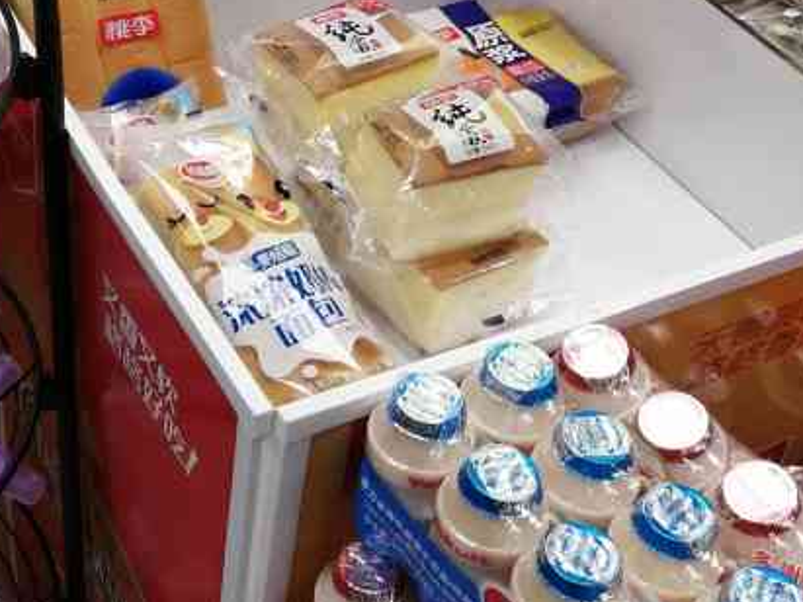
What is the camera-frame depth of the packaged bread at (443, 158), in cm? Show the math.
Edge pixels: (353, 206), (544, 133)
True span across the line of sight ~ 11.8 cm
Span in pixels = sqrt((544 - 353)**2 + (206 - 133)**2) = 204 px
Focal length ~ 1420 px
Distance from the camera = focal length * true span / span in pixels = 1420 * 11.8 / 204 = 82.1 cm
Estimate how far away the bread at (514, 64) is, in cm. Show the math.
Edge pixels: (456, 0), (608, 120)
True span across the line of sight ~ 13.6 cm
Span in pixels = sqrt((608 - 456)**2 + (120 - 0)**2) = 194 px
Distance from the camera = focal length * true span / span in pixels = 1420 * 13.6 / 194 = 99.5 cm
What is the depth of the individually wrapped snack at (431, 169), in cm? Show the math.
Edge pixels: (351, 205), (545, 133)
True span across the line of sight ~ 11.9 cm
Span in pixels = sqrt((545 - 351)**2 + (205 - 133)**2) = 207 px
Distance from the camera = focal length * true span / span in pixels = 1420 * 11.9 / 207 = 81.6 cm
